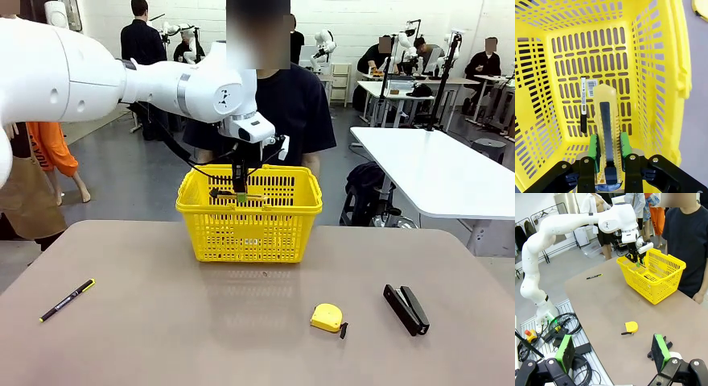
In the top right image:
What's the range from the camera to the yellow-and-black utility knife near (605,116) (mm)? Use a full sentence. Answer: By my estimate, the yellow-and-black utility knife near (605,116) is 126 mm from the camera.
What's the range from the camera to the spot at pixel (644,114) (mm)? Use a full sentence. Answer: By my estimate, the spot at pixel (644,114) is 267 mm from the camera.
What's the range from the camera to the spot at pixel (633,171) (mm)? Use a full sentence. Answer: By my estimate, the spot at pixel (633,171) is 93 mm from the camera.
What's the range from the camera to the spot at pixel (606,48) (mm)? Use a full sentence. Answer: By my estimate, the spot at pixel (606,48) is 304 mm from the camera.
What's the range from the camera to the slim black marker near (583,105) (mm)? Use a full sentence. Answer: By my estimate, the slim black marker near (583,105) is 332 mm from the camera.
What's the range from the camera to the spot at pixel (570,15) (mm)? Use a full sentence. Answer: By my estimate, the spot at pixel (570,15) is 224 mm from the camera.
